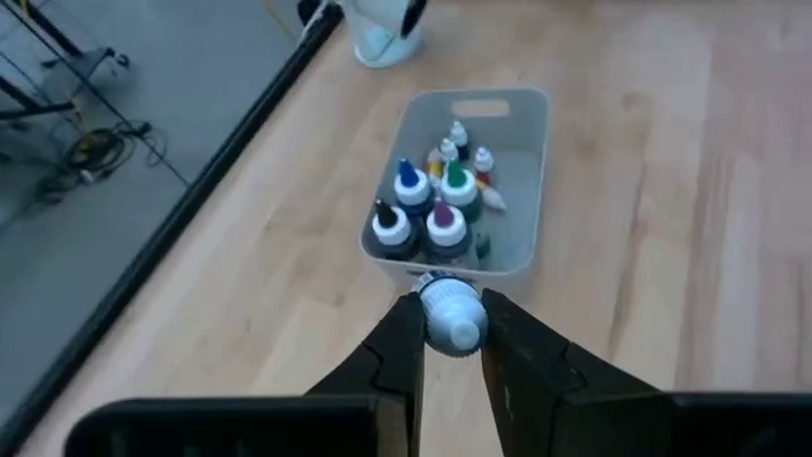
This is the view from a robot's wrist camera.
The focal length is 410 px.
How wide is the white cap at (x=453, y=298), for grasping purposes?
My estimate is 1.3cm.
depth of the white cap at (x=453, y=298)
Around 9.3cm.
